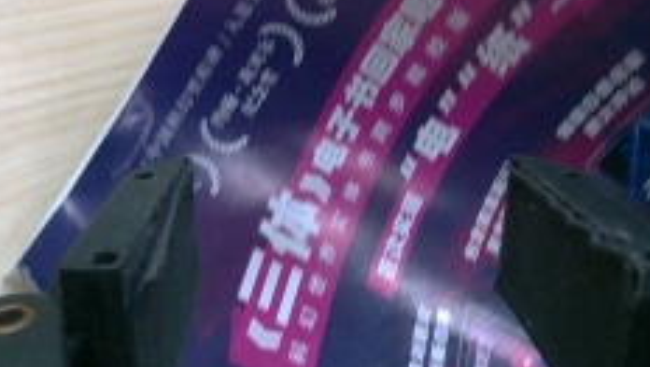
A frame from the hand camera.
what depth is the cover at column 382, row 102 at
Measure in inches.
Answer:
7.0
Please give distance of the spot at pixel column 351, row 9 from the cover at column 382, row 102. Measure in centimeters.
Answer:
2.8
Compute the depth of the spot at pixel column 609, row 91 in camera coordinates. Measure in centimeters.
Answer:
16.8
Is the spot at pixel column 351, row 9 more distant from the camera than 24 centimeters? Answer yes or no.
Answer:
no
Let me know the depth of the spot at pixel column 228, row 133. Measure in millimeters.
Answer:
178
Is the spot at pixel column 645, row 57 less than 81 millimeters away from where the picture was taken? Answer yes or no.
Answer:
no
